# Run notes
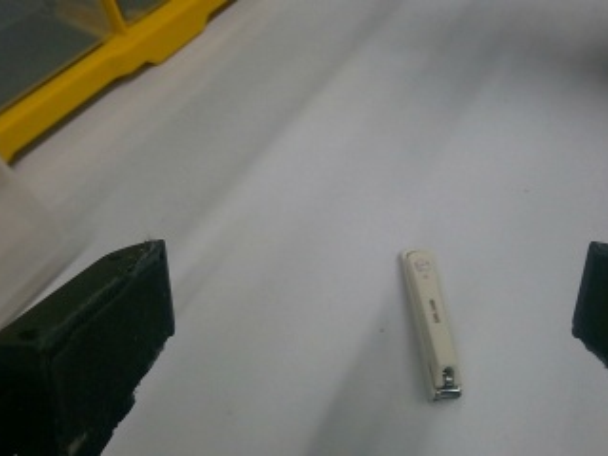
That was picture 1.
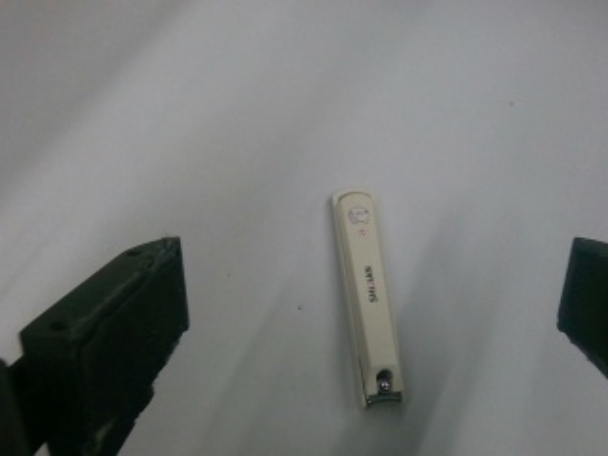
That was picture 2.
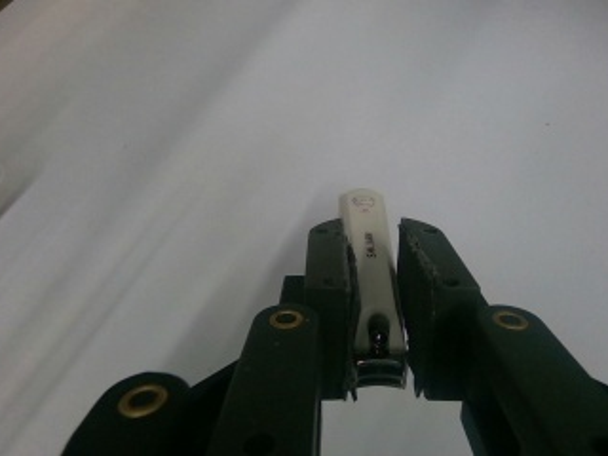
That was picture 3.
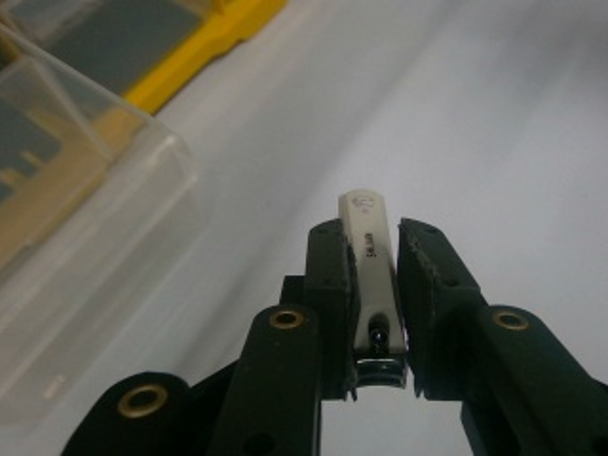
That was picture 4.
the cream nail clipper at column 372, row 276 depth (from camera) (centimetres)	9.1
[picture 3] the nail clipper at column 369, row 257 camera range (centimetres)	9.6
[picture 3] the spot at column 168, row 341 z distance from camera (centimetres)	16.3
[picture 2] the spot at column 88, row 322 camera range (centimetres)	6.4
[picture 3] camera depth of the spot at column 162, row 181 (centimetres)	18.5
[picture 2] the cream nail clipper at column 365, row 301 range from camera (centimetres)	12.5
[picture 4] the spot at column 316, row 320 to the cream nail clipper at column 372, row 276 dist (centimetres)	2.5
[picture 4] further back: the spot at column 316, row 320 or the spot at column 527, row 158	spot at column 527, row 158
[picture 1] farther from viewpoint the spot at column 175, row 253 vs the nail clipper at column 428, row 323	spot at column 175, row 253
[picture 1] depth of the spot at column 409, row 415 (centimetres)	16.8
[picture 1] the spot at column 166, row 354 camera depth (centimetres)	18.5
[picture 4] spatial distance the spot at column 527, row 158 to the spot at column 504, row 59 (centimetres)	8.7
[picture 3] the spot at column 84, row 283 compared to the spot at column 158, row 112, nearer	spot at column 84, row 283
